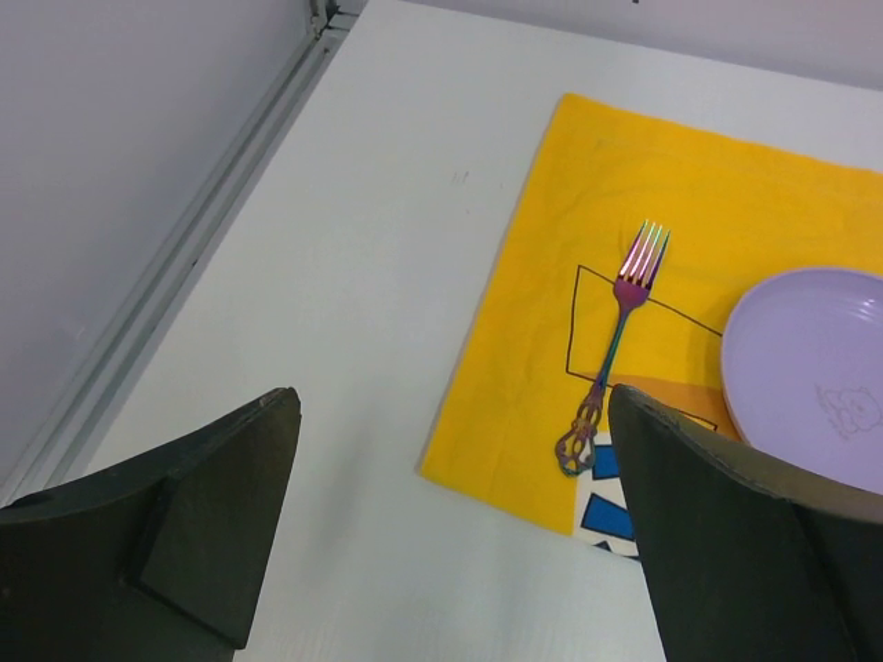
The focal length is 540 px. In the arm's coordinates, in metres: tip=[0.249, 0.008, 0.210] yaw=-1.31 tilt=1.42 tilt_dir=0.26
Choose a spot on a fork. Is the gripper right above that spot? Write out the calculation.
Fork: pixel (574, 448)
Going straight down, the gripper lands at: (438, 538)
Gap right in the image ≈ 0.085 m
Gap up in the image ≈ 0.056 m
Image right, in the arm's axes = (cos(yaw), sin(yaw)) = (cos(-1.31), sin(-1.31)) = (0.258, -0.966)
Image up, in the arm's axes = (-sin(yaw), cos(yaw)) = (0.966, 0.258)
Move = gap right * image right + gap up * image up = 0.085 * (0.258, -0.966) + 0.056 * (0.966, 0.258) = (0.076, -0.068) m
Target = tip + move = (0.249, 0.008) + (0.076, -0.068) = (0.325, -0.060) m
Distance to move = sqrt(0.076^2 + (-0.068)^2) = 0.102 m
Lined up (within 0.02 m)? 0.102 >= 0.02, so no
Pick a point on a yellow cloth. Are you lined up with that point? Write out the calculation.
Yellow cloth: pixel (752, 213)
Going straight down, the gripper lands at: (438, 538)
Gap right in the image ≈ 0.257 m
Gap up in the image ≈ 0.260 m
Image right, in the arm's axes = (cos(yaw), sin(yaw)) = (cos(-1.31), sin(-1.31)) = (0.258, -0.966)
Image up, in the arm's axes = (-sin(yaw), cos(yaw)) = (0.966, 0.258)
Move = gap right * image right + gap up * image up = 0.257 * (0.258, -0.966) + 0.260 * (0.966, 0.258) = (0.317, -0.181) m
Target = tip + move = (0.249, 0.008) + (0.317, -0.181) = (0.566, -0.173) m
Distance to move = sqrt(0.317^2 + (-0.181)^2) = 0.365 m
Lined up (within 0.02 m)? 0.365 >= 0.02, so no
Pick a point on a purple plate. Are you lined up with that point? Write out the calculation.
Purple plate: pixel (802, 362)
Going straight down, the gripper lands at: (438, 538)
Gap right in the image ≈ 0.252 m
Gap up in the image ≈ 0.120 m
Image right, in the arm's axes = (cos(yaw), sin(yaw)) = (cos(-1.31), sin(-1.31)) = (0.258, -0.966)
Image up, in the arm's axes = (-sin(yaw), cos(yaw)) = (0.966, 0.258)
Move = gap right * image right + gap up * image up = 0.252 * (0.258, -0.966) + 0.120 * (0.966, 0.258) = (0.181, -0.212) m
Target = tip + move = (0.249, 0.008) + (0.181, -0.212) = (0.430, -0.204) m
Distance to move = sqrt(0.181^2 + (-0.212)^2) = 0.279 m
Lined up (within 0.02 m)? 0.279 >= 0.02, so no
